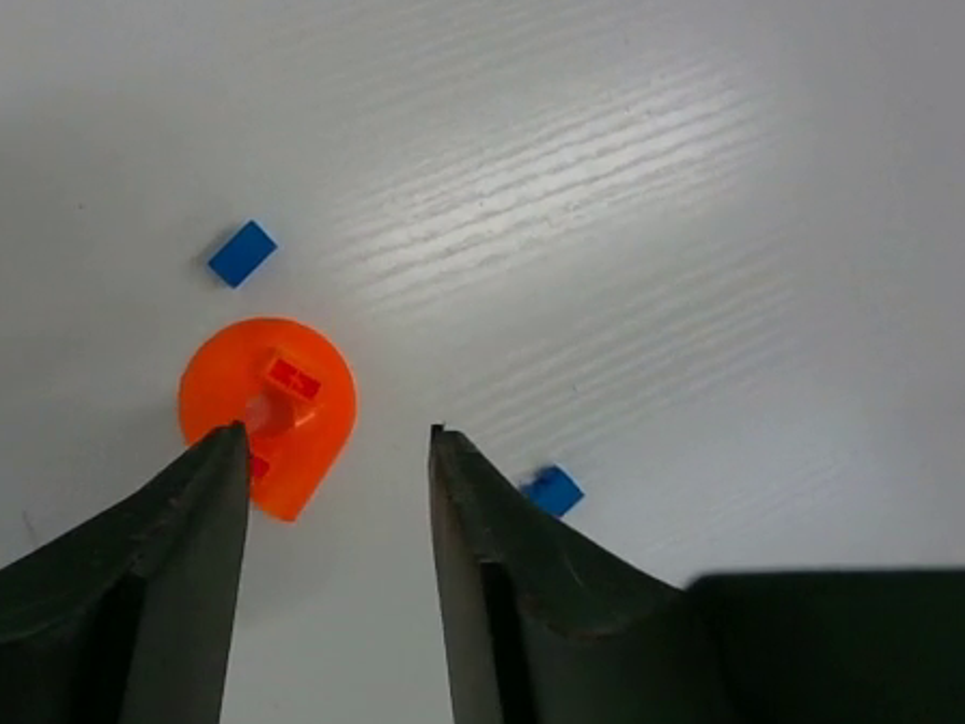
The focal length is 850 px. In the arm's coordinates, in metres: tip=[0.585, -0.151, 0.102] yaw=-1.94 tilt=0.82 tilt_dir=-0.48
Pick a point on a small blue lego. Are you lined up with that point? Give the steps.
Small blue lego: at (248, 246)
Spot straight below the gripper: (314, 396)
Offset right in the image ≈ -0.016 m
Offset up in the image ≈ 0.038 m
Image right, in the arm's axes = (cos(yaw), sin(yaw)) = (cos(-1.94), sin(-1.94)) = (-0.361, -0.933)
Image up, in the arm's axes = (-sin(yaw), cos(yaw)) = (0.933, -0.361)
Move = offset right × image right + offset up × image up = -0.016 × (-0.361, -0.933) + 0.038 × (0.933, -0.361) = (0.041, 0.001) m
Target = tip + move = (0.585, -0.151) + (0.041, 0.001) = (0.626, -0.150) m
Distance to move = √(0.041² + 0.001²) = 0.041 m
Lined up (within 0.02 m)? 0.041 ≥ 0.02, so no
